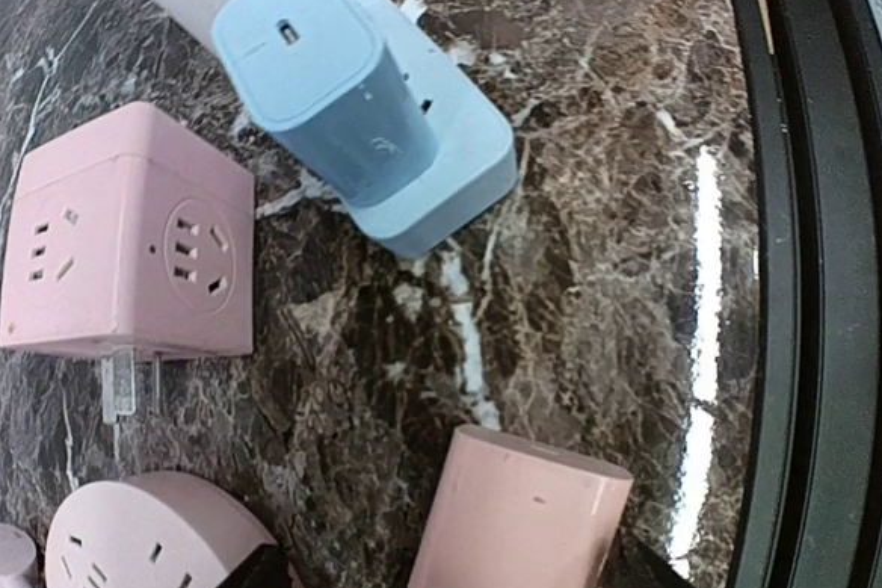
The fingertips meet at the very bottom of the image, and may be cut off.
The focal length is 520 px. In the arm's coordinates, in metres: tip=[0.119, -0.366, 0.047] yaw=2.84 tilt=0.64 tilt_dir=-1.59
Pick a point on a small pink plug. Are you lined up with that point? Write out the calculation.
Small pink plug: pixel (518, 537)
Going straight down, the gripper lands at: (467, 557)
Offset right in the picture ≈ 0.011 m
Offset up in the picture ≈ 0.005 m
Picture right, in the arm's axes = (cos(yaw), sin(yaw)) = (cos(2.84), sin(2.84)) = (-0.955, 0.297)
Picture up, in the arm's axes = (-sin(yaw), cos(yaw)) = (-0.297, -0.955)
Move = offset right * picture right + offset up * picture up = 0.011 * (-0.955, 0.297) + 0.005 * (-0.297, -0.955) = (-0.012, -0.002) m
Goal = tip + move = (0.119, -0.366) + (-0.012, -0.002) = (0.107, -0.368) m
Distance to move = sqrt((-0.012)^2 + (-0.002)^2) = 0.012 m
Lined up (within 0.02 m)? 0.012 < 0.02, so yes
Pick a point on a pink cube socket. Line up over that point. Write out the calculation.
Pink cube socket: pixel (127, 236)
Going straight down, the gripper lands at: (467, 557)
Offset right in the picture ≈ -0.070 m
Offset up in the picture ≈ 0.069 m
Picture right, in the arm's axes = (cos(yaw), sin(yaw)) = (cos(2.84), sin(2.84)) = (-0.955, 0.297)
Picture up, in the arm's axes = (-sin(yaw), cos(yaw)) = (-0.297, -0.955)
Move = offset right * picture right + offset up * picture up = -0.070 * (-0.955, 0.297) + 0.069 * (-0.297, -0.955) = (0.046, -0.087) m
Goal = tip + move = (0.119, -0.366) + (0.046, -0.087) = (0.165, -0.453) m
Distance to move = sqrt(0.046^2 + (-0.087)^2) = 0.098 m
Already lined up (within 0.02 m)? 0.098 >= 0.02, so no
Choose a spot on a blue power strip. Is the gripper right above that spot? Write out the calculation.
Blue power strip: pixel (461, 188)
Going straight down, the gripper lands at: (467, 557)
Offset right in the picture ≈ 0.000 m
Offset up in the picture ≈ 0.083 m
Picture right, in the arm's axes = (cos(yaw), sin(yaw)) = (cos(2.84), sin(2.84)) = (-0.955, 0.297)
Picture up, in the arm's axes = (-sin(yaw), cos(yaw)) = (-0.297, -0.955)
Move = offset right * picture right + offset up * picture up = 0.000 * (-0.955, 0.297) + 0.083 * (-0.297, -0.955) = (-0.025, -0.079) m
Goal = tip + move = (0.119, -0.366) + (-0.025, -0.079) = (0.094, -0.445) m
Distance to move = sqrt((-0.025)^2 + (-0.079)^2) = 0.083 m
Lined up (within 0.02 m)? 0.083 >= 0.02, so no
